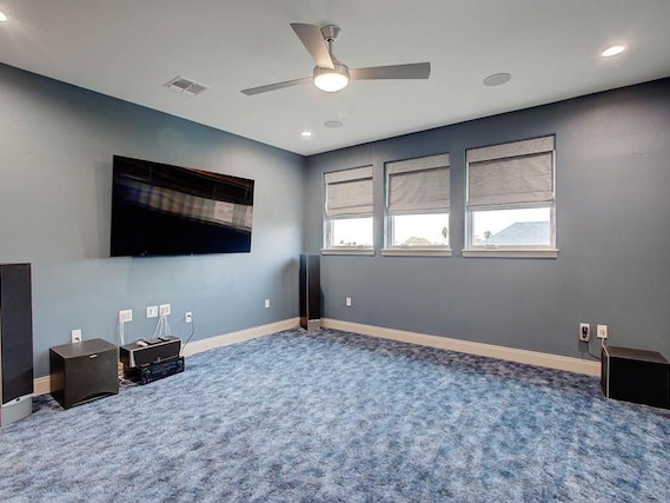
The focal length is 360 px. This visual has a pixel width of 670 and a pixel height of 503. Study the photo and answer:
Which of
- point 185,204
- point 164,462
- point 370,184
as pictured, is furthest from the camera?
point 370,184

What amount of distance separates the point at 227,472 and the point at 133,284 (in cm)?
230

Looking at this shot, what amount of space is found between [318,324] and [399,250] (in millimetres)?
1626

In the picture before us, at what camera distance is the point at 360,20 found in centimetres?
224

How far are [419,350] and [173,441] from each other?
283 cm

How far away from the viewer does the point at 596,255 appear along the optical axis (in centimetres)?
342

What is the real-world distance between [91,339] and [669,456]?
13.9ft

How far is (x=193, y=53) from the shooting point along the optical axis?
8.42 feet

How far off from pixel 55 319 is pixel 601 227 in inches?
194

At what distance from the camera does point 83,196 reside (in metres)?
3.12

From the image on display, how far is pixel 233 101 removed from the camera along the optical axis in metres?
3.42

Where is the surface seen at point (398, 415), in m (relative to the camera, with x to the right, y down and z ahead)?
(0.46, 1.19, 2.60)

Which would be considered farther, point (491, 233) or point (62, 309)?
point (491, 233)

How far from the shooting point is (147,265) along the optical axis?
3603 mm

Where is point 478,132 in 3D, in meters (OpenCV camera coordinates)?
(1.60, -1.33, 4.05)

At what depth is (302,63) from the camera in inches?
107

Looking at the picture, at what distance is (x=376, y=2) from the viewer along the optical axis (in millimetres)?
2089

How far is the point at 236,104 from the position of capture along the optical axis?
347 centimetres

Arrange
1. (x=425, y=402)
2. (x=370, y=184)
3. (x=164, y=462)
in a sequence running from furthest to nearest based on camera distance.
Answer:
(x=370, y=184) → (x=425, y=402) → (x=164, y=462)

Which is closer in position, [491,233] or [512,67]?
[512,67]

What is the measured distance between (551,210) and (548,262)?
54 cm

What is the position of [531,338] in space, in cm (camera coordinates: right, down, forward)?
(201, 89, 373)

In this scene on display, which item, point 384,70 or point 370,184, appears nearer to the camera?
point 384,70
